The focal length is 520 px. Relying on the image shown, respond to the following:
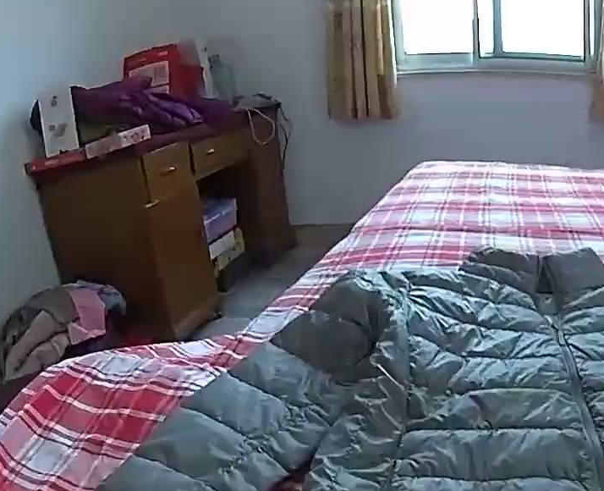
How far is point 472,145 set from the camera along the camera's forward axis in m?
2.386

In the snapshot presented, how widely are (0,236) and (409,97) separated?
1.880 metres

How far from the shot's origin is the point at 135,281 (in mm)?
1850

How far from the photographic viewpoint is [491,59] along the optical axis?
2.274m

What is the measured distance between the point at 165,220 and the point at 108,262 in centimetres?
28.3

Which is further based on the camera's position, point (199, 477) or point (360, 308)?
point (360, 308)

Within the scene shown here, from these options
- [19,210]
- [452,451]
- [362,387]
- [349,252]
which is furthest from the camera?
[19,210]

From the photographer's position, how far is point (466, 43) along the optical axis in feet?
7.606

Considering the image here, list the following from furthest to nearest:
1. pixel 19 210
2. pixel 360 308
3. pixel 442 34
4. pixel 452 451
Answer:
pixel 442 34
pixel 19 210
pixel 360 308
pixel 452 451

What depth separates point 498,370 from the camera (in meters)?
0.477

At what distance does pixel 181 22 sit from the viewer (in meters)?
2.692

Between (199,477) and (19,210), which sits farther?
(19,210)

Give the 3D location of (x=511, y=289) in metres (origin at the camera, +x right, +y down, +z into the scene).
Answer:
(0.271, 0.052, 0.640)

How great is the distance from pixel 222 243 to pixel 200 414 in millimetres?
1863

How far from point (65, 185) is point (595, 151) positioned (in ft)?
7.407

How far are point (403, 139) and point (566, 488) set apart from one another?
2.313m

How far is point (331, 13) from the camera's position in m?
2.329

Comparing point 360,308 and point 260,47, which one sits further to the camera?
point 260,47

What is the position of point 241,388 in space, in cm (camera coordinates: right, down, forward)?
(-6.4, 14.0, 51.0)

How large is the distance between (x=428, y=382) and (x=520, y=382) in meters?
0.090

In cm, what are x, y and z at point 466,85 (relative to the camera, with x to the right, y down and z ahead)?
(72.7, -78.0, 230.9)

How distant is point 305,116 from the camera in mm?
2638

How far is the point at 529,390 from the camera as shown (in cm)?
42.6
